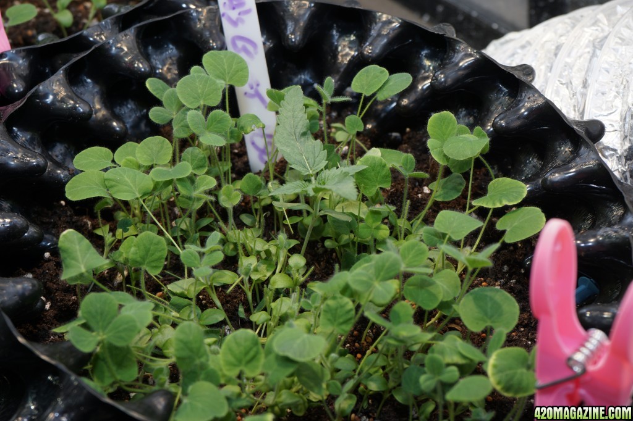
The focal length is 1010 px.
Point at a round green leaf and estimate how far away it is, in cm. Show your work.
Position in the image: (502, 193)
Edge pixels: (473, 202), (525, 186)
Size in pixels = √((525 - 473)² + (202 - 186)²) = 54 px
Physical size ≈ 2.2 cm
Depth = focal length × physical size / size in pixels = 1010 × 2.2 / 54 = 41.1 cm
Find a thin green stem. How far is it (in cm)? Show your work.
Position in the image: (161, 227)
Edge pixels: (139, 200), (181, 252)
Size in pixels = √((181 - 139)² + (252 - 200)²) = 67 px
Physical size ≈ 2.8 cm
Depth = focal length × physical size / size in pixels = 1010 × 2.8 / 67 = 42.2 cm
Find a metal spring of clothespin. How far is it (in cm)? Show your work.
Position in the image: (582, 357)
Edge pixels: (544, 388), (605, 333)
Size in pixels = √((605 - 544)² + (388 - 333)²) = 82 px
Physical size ≈ 2.7 cm
Depth = focal length × physical size / size in pixels = 1010 × 2.7 / 82 = 33.3 cm
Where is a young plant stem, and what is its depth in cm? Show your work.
Position in the image: (430, 200)
Edge pixels: (414, 232), (444, 165)
Size in pixels = √((444 - 414)² + (232 - 165)²) = 73 px
Physical size ≈ 3.1 cm
Depth = focal length × physical size / size in pixels = 1010 × 3.1 / 73 = 42.9 cm
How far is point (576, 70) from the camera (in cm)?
50.7
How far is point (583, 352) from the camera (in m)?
0.327
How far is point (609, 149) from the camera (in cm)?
47.0
